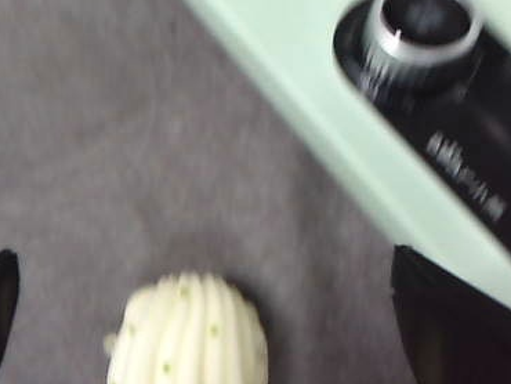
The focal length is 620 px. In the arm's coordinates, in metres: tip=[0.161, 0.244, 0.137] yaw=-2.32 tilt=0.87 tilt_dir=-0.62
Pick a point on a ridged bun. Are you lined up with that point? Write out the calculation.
Ridged bun: at (187, 357)
Where the gripper would land if lowered straight down: (242, 340)
Error right in the image ≈ -0.017 m
Error up in the image ≈ -0.005 m
Image right, in the arm's axes = (cos(yaw), sin(yaw)) = (cos(-2.32), sin(-2.32)) = (-0.681, -0.732)
Image up, in the arm's axes = (-sin(yaw), cos(yaw)) = (0.732, -0.681)
Move = error right · image right + error up · image up = -0.017 · (-0.681, -0.732) + (-0.005) · (0.732, -0.681) = (0.008, 0.016) m
Goal = tip + move = (0.161, 0.244) + (0.008, 0.016) = (0.169, 0.260) m
Length of the move = √(0.008² + 0.016²) = 0.018 m
Lined up (within 0.02 m)? 0.018 < 0.02, so yes
